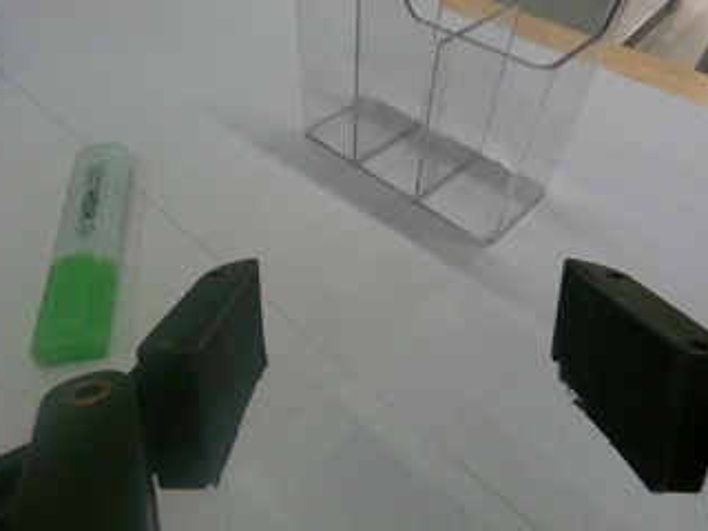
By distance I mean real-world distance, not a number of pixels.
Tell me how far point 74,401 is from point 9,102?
30.5cm

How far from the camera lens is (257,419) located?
16.4 centimetres

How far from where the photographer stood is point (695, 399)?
67 mm

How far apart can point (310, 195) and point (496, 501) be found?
0.156 metres

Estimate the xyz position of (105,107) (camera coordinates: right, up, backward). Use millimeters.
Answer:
(-149, 95, -289)

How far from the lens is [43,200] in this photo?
0.769ft

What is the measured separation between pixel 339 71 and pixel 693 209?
190 mm

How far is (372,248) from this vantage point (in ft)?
0.710

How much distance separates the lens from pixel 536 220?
0.230m

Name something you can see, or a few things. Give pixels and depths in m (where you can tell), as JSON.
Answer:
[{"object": "clear plastic organiser", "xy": [445, 100]}, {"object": "green highlighter", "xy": [87, 266], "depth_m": 0.187}]

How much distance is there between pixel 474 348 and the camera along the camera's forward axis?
0.601ft

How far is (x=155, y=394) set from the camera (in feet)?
0.231

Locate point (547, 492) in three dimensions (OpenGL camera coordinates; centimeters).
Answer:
(6.1, -7.2, -15.0)

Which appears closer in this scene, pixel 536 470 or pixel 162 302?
pixel 536 470

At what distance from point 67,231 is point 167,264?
4.2 cm

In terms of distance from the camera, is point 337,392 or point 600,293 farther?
point 337,392

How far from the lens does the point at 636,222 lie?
231 millimetres

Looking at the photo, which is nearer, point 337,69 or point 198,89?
point 337,69
